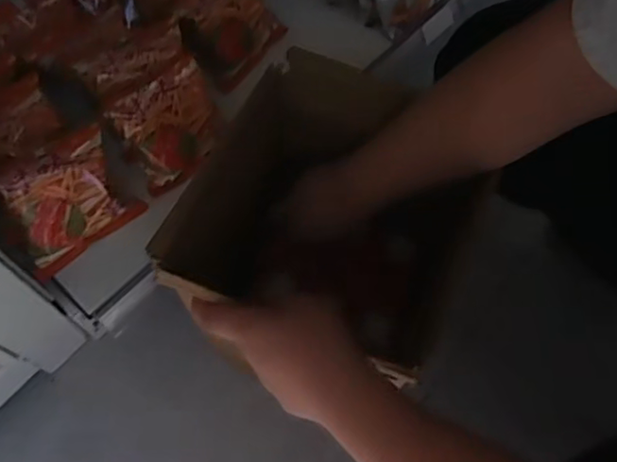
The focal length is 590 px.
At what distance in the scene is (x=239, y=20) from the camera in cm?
76.1

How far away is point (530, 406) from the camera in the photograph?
0.795m

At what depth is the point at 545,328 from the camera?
2.730 ft

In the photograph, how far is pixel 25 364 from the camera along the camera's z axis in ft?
2.296

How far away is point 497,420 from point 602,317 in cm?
20.3

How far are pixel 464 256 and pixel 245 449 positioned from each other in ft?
1.296

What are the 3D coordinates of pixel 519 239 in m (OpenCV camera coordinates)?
(0.308, 0.005, 0.856)

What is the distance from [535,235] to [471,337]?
17.4 cm

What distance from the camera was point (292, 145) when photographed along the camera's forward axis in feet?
2.076

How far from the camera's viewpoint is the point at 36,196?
0.636m

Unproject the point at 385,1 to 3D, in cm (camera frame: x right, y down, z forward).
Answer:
(11.3, -34.0, 81.5)

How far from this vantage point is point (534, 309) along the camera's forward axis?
84.2 cm

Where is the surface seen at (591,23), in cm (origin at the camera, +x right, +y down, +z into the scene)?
(18.2, -13.5, 35.7)

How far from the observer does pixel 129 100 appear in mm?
662

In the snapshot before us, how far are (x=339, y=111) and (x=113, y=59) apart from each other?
30.3 centimetres

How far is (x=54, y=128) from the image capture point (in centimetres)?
69.5

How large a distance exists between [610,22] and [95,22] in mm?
609

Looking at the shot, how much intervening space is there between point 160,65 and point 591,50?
0.511m
